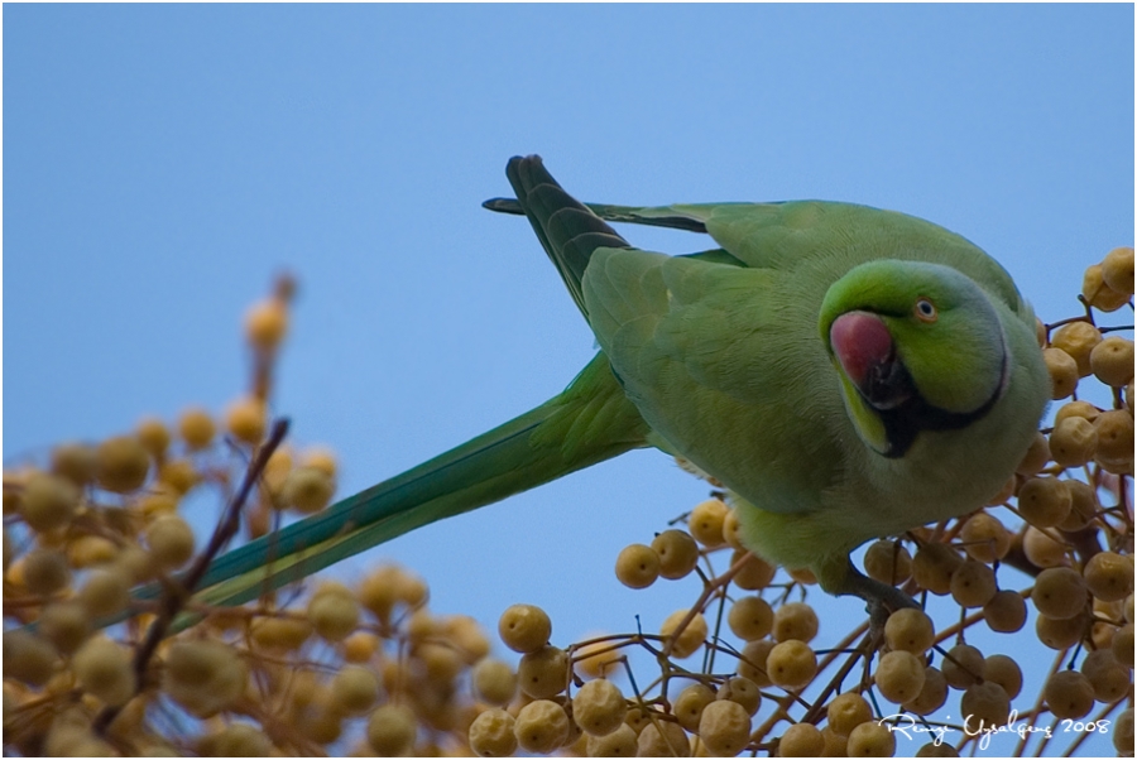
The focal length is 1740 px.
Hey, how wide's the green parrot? I'd put it at 8.1 cm.
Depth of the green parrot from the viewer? Somewhere near 39.0 cm.
